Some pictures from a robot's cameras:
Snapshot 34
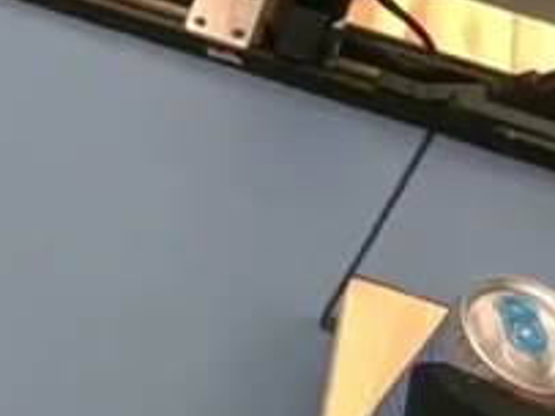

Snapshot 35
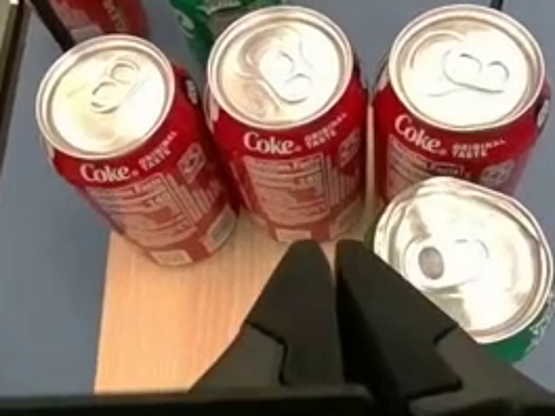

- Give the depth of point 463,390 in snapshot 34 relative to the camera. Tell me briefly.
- The depth is 0.102 m.
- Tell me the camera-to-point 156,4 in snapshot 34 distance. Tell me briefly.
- Around 0.714 m.
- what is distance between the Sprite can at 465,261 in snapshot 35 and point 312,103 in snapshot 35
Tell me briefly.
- The distance is about 0.078 m.
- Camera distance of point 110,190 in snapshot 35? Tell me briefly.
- Somewhere near 0.258 m.
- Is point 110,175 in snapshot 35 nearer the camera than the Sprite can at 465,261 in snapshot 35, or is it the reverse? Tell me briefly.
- That would be the Sprite can at 465,261 in snapshot 35.
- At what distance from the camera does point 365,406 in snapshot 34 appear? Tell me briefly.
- Somewhere near 0.482 m.
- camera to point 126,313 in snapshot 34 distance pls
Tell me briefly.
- It's 0.529 m away.
